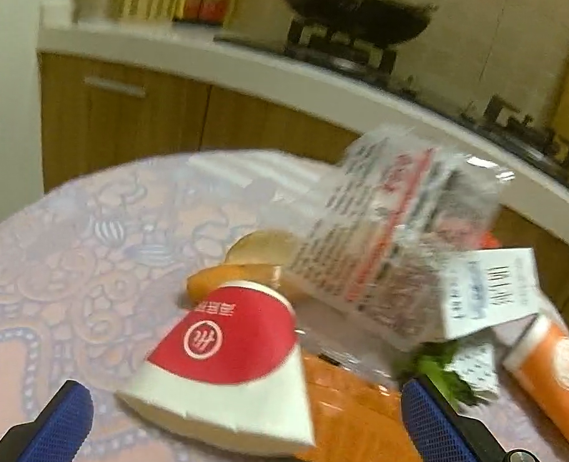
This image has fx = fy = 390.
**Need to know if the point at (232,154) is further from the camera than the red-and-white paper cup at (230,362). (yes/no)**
yes

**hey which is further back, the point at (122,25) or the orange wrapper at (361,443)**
the point at (122,25)

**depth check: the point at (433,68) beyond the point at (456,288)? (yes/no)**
yes

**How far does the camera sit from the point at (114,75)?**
55.7 centimetres

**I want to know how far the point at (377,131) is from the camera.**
22.9 centimetres

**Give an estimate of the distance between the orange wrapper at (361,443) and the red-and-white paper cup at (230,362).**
8.2 centimetres

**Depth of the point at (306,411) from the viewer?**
15.4 centimetres

